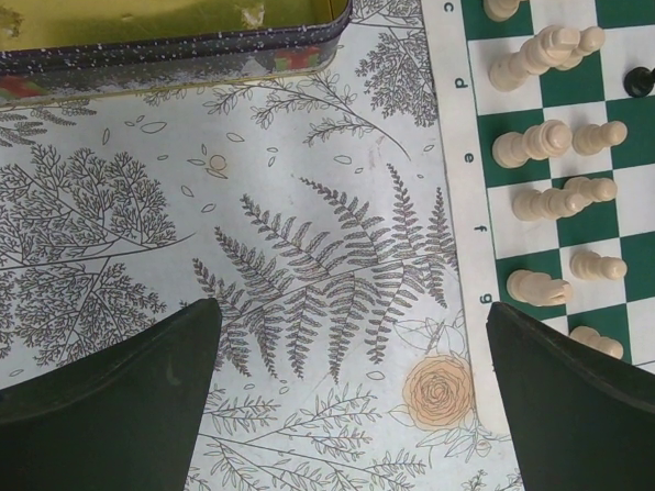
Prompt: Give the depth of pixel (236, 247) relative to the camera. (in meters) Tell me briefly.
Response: The distance between the lens and pixel (236, 247) is 0.227 m.

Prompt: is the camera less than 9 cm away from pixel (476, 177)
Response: no

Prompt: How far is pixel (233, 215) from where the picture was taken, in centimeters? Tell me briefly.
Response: The z-distance from the camera to pixel (233, 215) is 22.6 cm.

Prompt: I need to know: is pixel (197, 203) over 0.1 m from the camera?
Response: yes

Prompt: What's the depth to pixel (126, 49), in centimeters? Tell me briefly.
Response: From where the picture was taken, pixel (126, 49) is about 16.6 cm away.

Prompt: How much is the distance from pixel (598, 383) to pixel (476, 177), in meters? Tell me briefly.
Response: The actual distance between pixel (598, 383) and pixel (476, 177) is close to 0.169 m.

